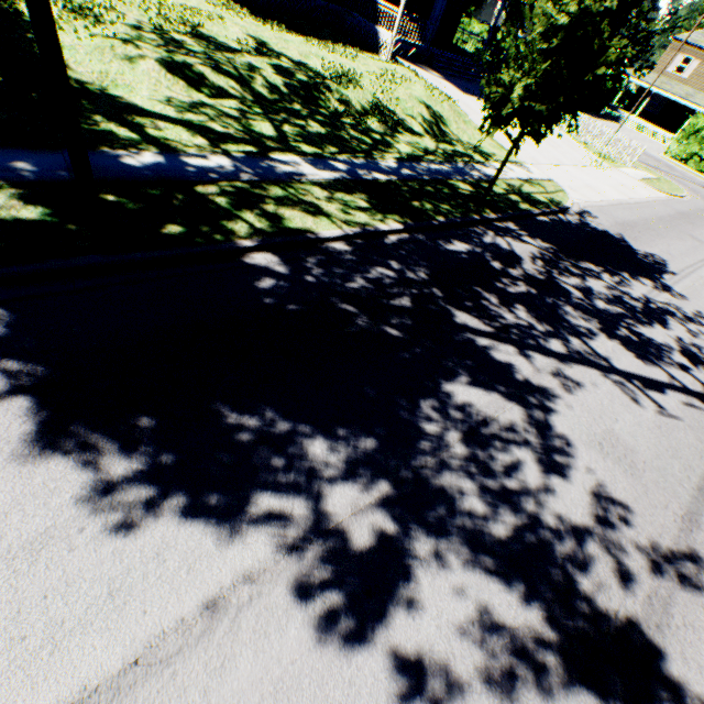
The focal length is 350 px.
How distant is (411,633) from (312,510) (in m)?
1.34

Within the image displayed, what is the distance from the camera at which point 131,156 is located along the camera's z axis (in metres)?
6.64

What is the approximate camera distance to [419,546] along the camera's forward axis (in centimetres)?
360

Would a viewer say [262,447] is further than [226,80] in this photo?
No

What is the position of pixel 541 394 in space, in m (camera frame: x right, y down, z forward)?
(3.07, 0.69, 5.70)

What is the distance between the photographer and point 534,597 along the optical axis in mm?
3580

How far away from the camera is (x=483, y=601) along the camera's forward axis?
135 inches

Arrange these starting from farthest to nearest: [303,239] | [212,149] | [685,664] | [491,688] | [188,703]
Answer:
1. [212,149]
2. [303,239]
3. [685,664]
4. [491,688]
5. [188,703]

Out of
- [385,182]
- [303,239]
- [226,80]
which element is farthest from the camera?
[226,80]

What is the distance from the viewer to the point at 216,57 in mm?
10711

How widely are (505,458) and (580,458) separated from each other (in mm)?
1295

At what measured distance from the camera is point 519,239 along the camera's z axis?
32.0ft

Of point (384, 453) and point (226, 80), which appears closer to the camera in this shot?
point (384, 453)

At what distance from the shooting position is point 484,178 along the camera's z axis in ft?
39.6

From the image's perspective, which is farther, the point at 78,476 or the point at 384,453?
the point at 384,453

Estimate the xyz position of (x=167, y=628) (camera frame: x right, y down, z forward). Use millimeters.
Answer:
(-1399, 2100, 2672)

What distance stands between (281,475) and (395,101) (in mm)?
15244

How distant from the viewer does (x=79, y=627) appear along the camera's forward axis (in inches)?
100

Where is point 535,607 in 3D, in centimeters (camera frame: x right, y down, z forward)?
(183, 256, 352)

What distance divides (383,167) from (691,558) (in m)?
10.2

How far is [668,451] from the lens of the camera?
5.66m

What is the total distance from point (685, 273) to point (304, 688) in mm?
15725

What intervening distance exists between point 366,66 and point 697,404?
56.1ft
